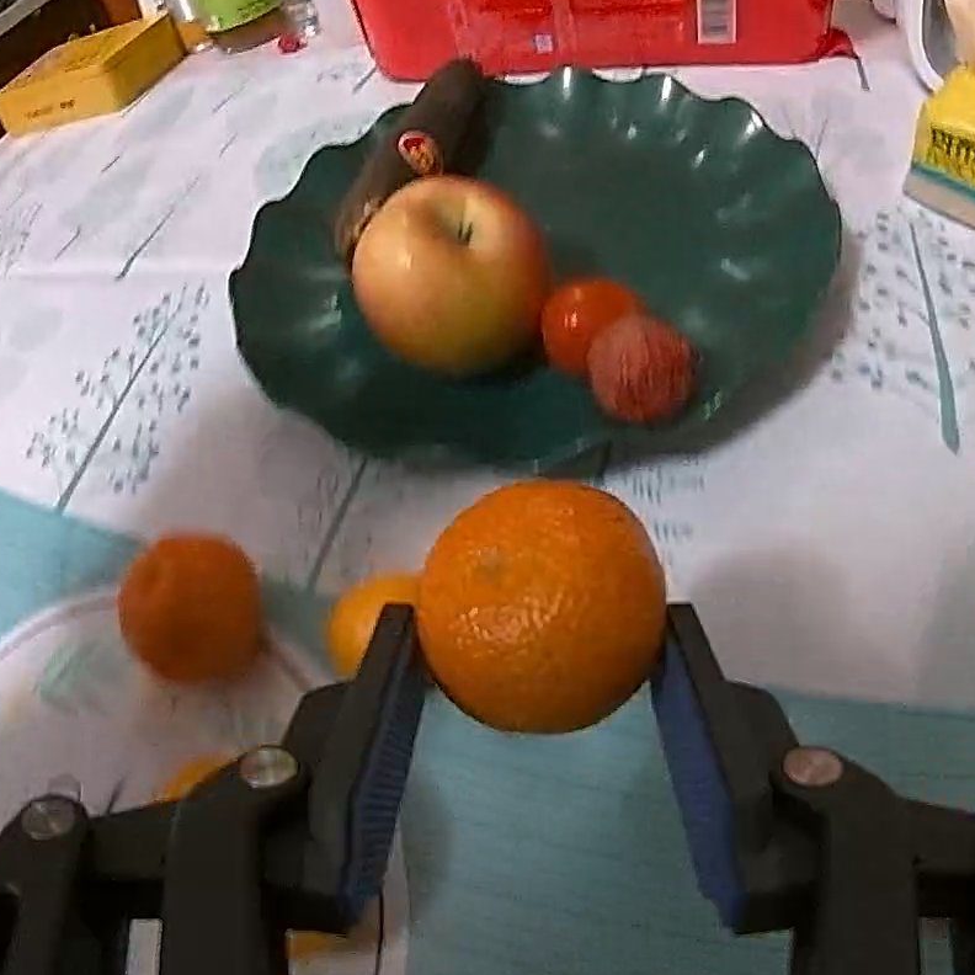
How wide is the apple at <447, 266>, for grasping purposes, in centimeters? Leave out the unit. 7
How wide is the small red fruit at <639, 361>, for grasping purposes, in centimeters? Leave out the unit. 3
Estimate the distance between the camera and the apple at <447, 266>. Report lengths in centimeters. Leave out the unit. 22
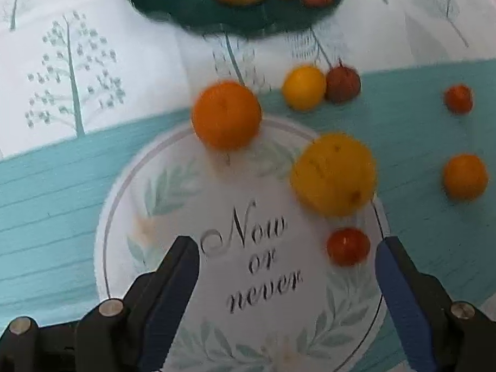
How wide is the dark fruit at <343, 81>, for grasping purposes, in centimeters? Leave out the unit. 3
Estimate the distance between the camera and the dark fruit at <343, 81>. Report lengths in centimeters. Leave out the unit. 25
